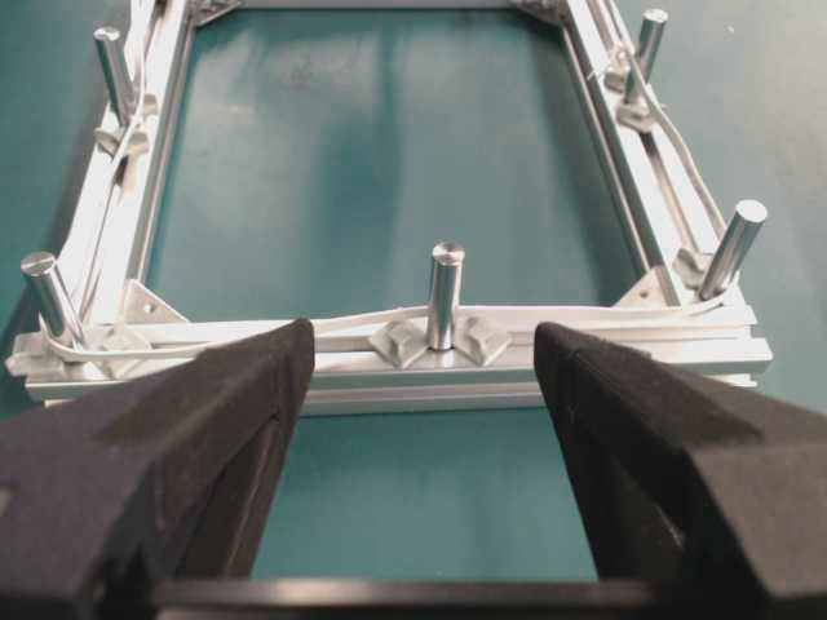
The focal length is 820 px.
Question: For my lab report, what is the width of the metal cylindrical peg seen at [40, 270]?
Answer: About 0.011 m.

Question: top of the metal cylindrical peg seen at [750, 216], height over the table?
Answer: About 0.081 m.

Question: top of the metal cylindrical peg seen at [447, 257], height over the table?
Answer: About 0.083 m.

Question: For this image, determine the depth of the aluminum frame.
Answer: About 0.377 m.

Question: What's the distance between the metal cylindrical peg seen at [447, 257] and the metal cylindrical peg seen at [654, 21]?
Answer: About 0.204 m.

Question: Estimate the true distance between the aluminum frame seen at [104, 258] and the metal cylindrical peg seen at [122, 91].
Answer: About 0.096 m.

